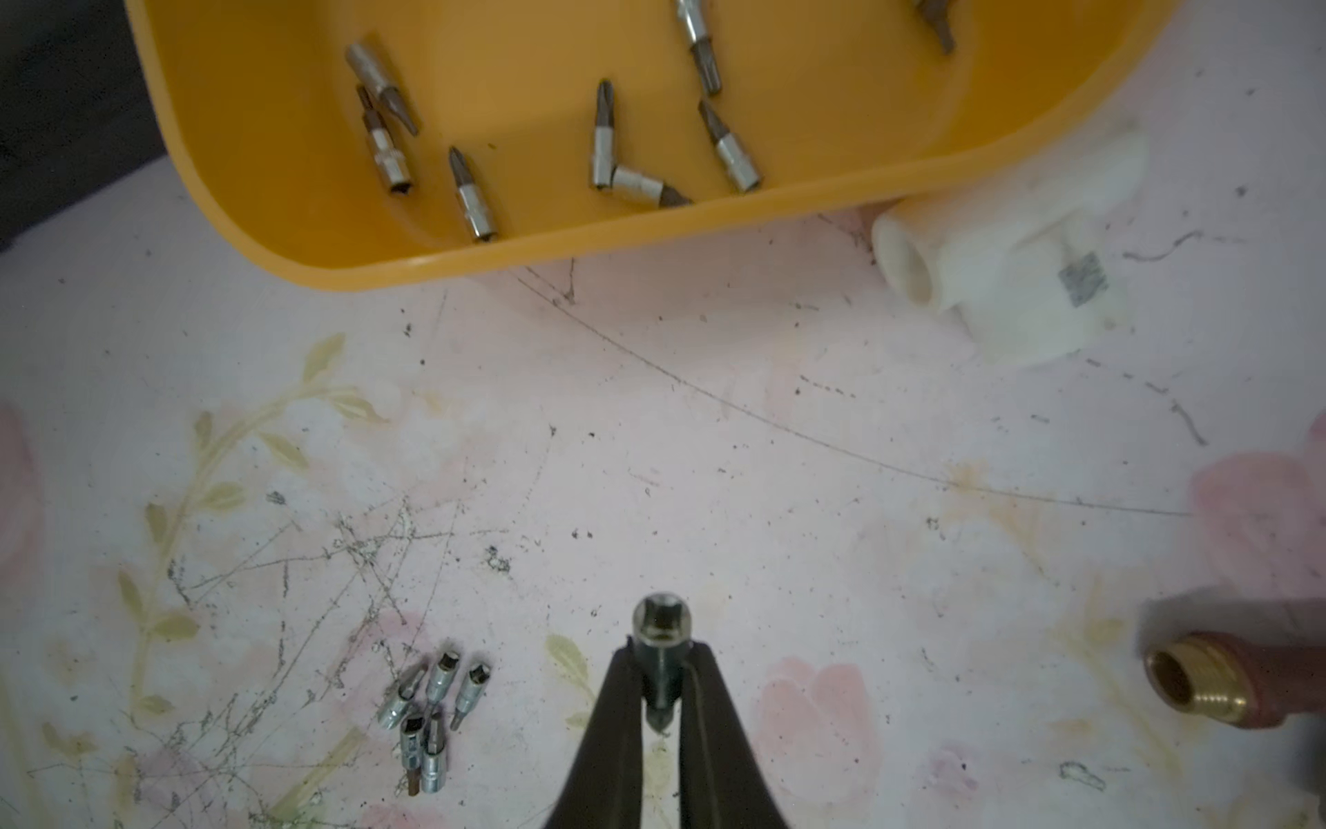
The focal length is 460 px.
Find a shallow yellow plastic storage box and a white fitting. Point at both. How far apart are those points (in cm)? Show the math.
Shallow yellow plastic storage box: pixel (858, 116), depth ≈ 15.5 cm
White fitting: pixel (950, 240), depth ≈ 12.7 cm
Difference across the image ≈ 4.9 cm
Depth difference = 15.5 − 12.7 = 2.8 cm
Total distance = √(difference across the image² + depth difference²) = √(4.9² + 2.8²) = 5.6 cm
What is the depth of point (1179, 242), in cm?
15.2
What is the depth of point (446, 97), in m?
0.173
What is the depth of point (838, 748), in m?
0.197
